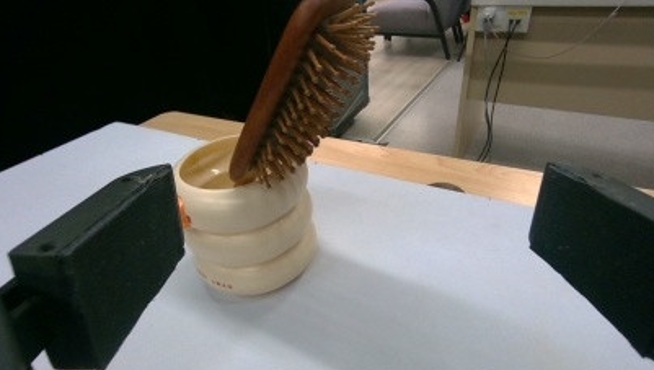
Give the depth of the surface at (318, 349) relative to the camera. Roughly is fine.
9 inches
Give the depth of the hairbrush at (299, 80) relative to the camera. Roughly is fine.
7 inches
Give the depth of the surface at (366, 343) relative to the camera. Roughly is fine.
9 inches
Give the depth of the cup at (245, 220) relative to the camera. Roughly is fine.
9 inches
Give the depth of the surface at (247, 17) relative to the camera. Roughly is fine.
51 inches
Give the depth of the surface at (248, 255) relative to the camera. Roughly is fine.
10 inches
